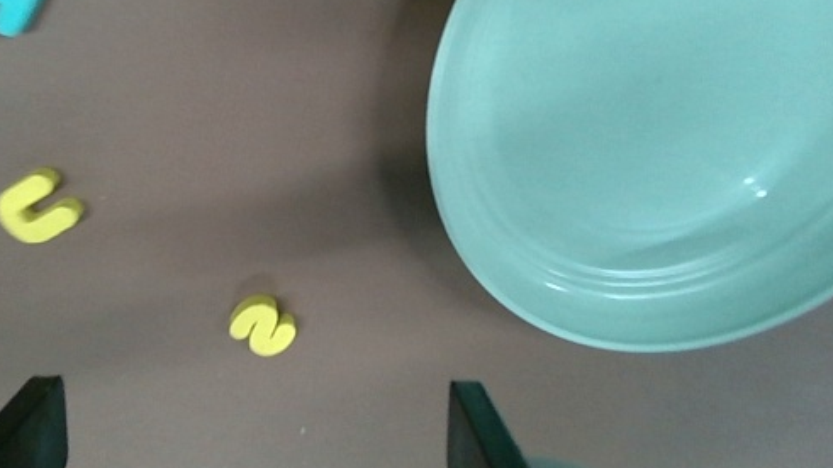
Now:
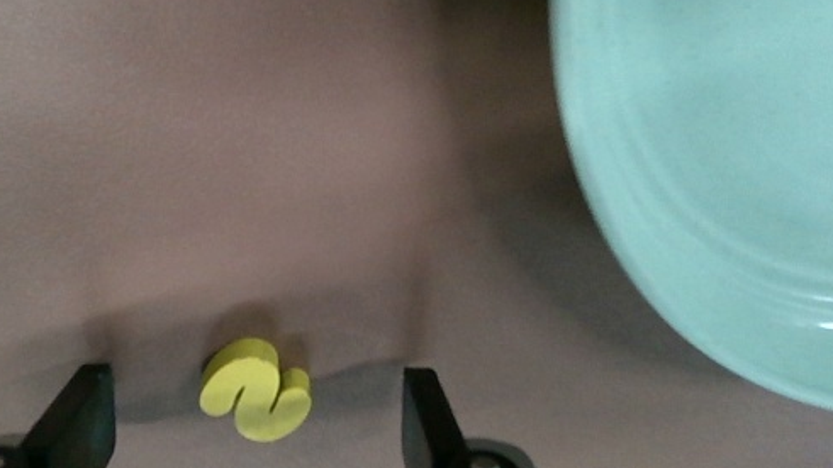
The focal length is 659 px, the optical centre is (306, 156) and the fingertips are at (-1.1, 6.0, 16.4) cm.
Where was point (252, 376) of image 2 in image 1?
[261, 316]
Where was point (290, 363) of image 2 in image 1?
[284, 309]
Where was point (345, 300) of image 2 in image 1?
[316, 271]
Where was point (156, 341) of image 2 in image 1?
[206, 293]
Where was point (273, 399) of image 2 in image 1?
[273, 330]
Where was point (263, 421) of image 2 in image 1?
[266, 343]
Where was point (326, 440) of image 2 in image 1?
[302, 356]
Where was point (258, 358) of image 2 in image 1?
[265, 305]
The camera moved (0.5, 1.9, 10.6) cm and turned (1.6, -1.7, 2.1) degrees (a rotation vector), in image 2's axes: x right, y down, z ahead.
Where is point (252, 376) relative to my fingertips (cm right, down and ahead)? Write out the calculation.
In image 1: (261, 316)
Lens distortion: small, but there's too little parallax to triangulate reliably
Estimated depth: about 14.9 cm
Right of the camera = (x - centre x) * depth / focal length = (252 - 306) * 14.9 / 659 = -1.2 cm
Down from the camera = (y - centre y) * depth / focal length = (376 - 156) * 14.9 / 659 = 5.0 cm
From the fingertips = (right, down, depth) - fingertips = (-1.2, 5.0, 14.9) - (-1.1, 6.0, 16.4) = (-0.1, -1.0, -1.5) cm
Between the fingers? maybe
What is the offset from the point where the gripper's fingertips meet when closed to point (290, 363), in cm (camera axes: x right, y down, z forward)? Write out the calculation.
In image 1: (284, 309)
Lens distortion: small, but there's too little parallax to triangulate reliably
Estimated depth: about 15.6 cm
Right of the camera = (x - centre x) * depth / focal length = (290 - 306) * 15.6 / 659 = -0.4 cm
Down from the camera = (y - centre y) * depth / focal length = (363 - 156) * 15.6 / 659 = 4.9 cm
From the fingertips = (right, down, depth) - fingertips = (-0.4, 4.9, 15.6) - (-1.1, 6.0, 16.4) = (0.7, -1.1, -0.8) cm
Between the fingers? maybe
